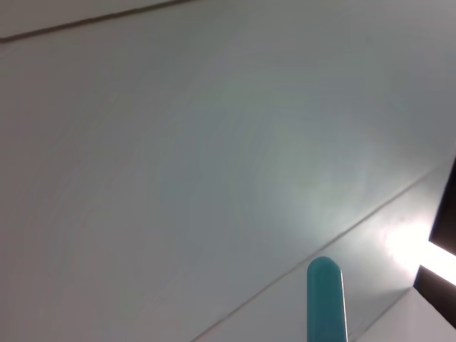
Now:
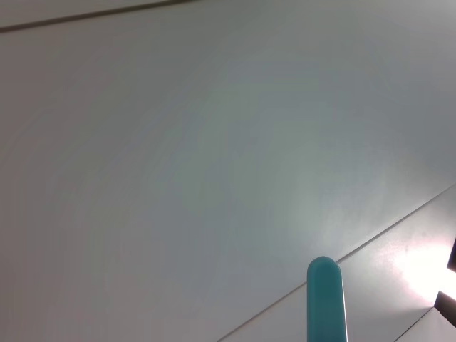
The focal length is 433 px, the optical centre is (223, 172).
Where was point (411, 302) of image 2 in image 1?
[391, 282]
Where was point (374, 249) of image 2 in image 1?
[359, 232]
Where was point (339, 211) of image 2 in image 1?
[327, 198]
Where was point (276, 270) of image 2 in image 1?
[264, 256]
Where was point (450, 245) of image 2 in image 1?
[432, 227]
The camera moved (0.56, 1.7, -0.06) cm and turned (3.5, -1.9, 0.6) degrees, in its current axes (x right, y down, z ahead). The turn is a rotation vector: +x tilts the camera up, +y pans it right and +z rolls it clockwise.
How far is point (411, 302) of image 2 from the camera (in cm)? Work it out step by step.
Same point in image 1: (391, 282)
Lens distortion: small
Without the rotation = (391, 282) rotated by (-3.5, 1.9, -0.6) degrees = (412, 310)
Shift in y = 310 - 302 = 8 px, too small to triangulate
Estimated depth ≈ 95.2 cm
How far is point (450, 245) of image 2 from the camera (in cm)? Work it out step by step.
Same point in image 1: (432, 227)
Lens distortion: small
Without the rotation = (432, 227) rotated by (-3.5, 1.9, -0.6) degrees = (453, 253)
Shift in y = 253 - 245 = 8 px, too small to triangulate
Estimated depth ≈ 95.3 cm
